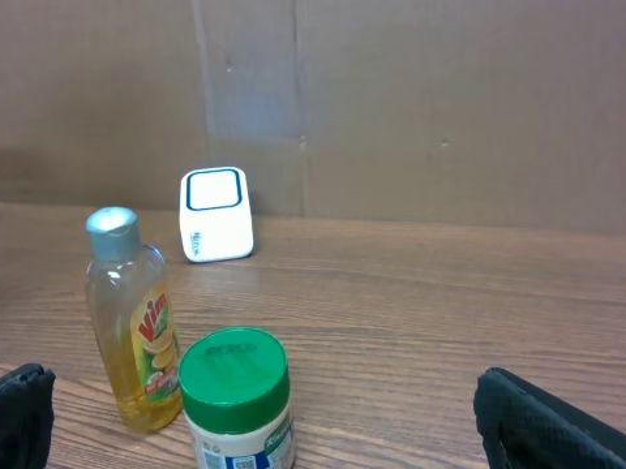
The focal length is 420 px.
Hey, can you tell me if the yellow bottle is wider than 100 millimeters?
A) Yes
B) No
B
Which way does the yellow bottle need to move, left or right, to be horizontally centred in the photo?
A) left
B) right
B
